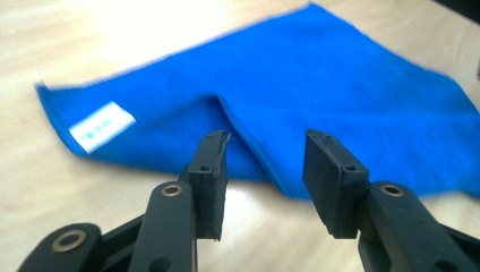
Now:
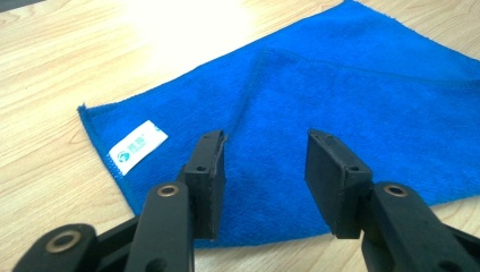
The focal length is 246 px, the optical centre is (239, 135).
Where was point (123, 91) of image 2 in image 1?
[88, 72]
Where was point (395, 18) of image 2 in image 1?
[353, 25]
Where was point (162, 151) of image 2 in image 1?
[128, 133]
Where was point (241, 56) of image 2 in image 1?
[211, 46]
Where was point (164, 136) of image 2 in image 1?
[131, 118]
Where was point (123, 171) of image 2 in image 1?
[88, 151]
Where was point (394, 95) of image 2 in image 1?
[350, 91]
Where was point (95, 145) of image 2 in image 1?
[54, 125]
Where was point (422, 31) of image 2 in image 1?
[376, 38]
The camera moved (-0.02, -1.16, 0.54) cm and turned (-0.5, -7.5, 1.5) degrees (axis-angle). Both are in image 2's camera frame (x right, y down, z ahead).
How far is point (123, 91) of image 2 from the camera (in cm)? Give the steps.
Match in image 1: (88, 72)
Lens distortion: small
Without the rotation = (88, 72) rotated by (0.5, 7.5, -1.5) degrees = (128, 77)
Shift in y = 77 - 91 = -14 px
Pixels from centre = 77 - 135 = -58 px
Depth = (focal length * move down - pixels from centre * move ahead) / shift = (246 * (-1.16) - (-58) * 0.54) / (-14) = (-285.36 - (-31.32)) / (-14) = -254.04 / (-14) = 18.1 cm
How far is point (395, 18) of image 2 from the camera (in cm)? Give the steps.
Match in image 1: (353, 25)
Lens distortion: small
Without the rotation = (353, 25) rotated by (0.5, 7.5, -1.5) degrees = (392, 11)
Shift in y = 11 - 18 = -7 px, too small to triangulate
Depth by eye ~ 26.3 cm
